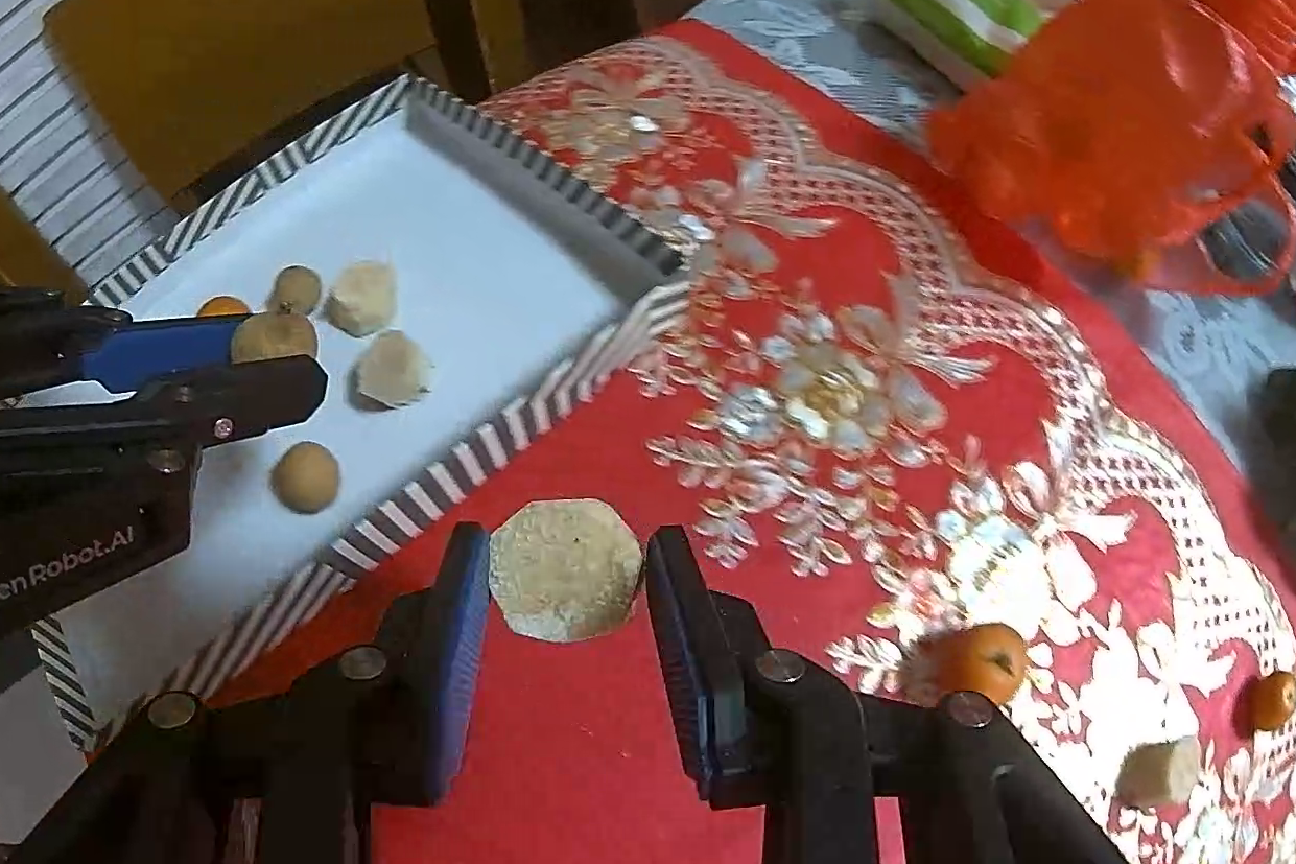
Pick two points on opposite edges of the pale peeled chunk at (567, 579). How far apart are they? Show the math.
True size ≈ 2.8 cm
Opposite edges: (567, 499), (567, 644)
Size in pixels = 644 - 499 = 145 px
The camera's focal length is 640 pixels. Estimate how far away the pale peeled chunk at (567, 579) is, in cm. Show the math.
Depth = focal length · true size / size in pixels = 640 · 2.8 / 145 = 12.4 cm
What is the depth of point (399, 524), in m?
0.23
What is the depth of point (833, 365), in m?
0.26
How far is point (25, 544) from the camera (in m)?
0.07
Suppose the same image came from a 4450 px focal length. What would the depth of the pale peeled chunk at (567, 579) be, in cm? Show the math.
Depth = focal length · true size / size in pixels = 4450 · 2.8 / 145 = 85.9 cm
